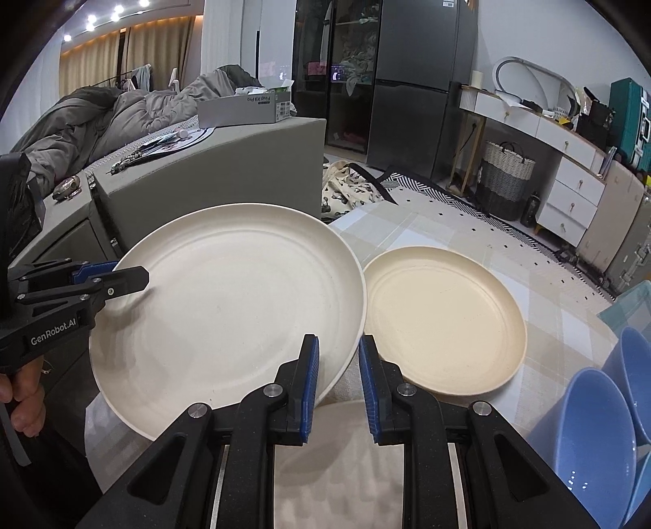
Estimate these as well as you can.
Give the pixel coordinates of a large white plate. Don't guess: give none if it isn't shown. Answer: 227,309
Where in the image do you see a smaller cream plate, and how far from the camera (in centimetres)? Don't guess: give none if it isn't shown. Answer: 444,322, 25.1cm
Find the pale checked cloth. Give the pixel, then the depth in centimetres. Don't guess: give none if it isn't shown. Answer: 423,227, 39.1cm
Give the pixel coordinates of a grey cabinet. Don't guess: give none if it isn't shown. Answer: 244,170
